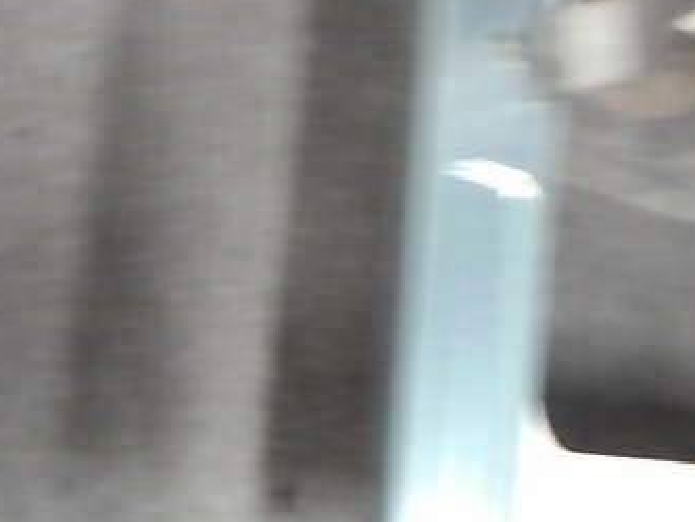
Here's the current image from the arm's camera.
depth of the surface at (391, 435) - 146 mm.
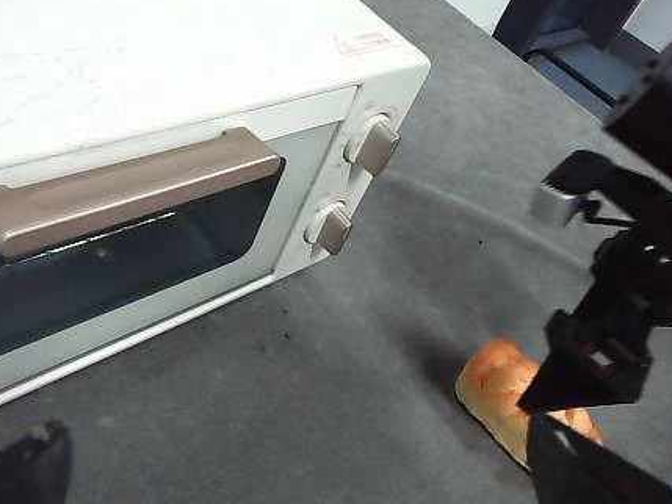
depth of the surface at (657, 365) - 650 mm.
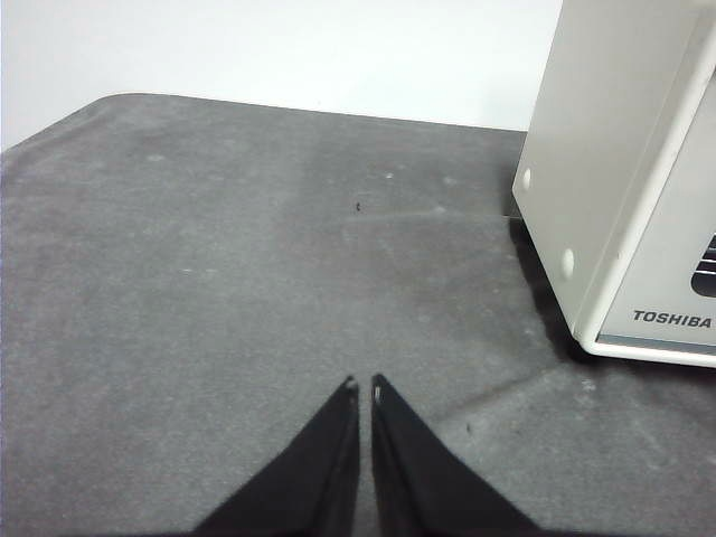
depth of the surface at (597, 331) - 270 mm.
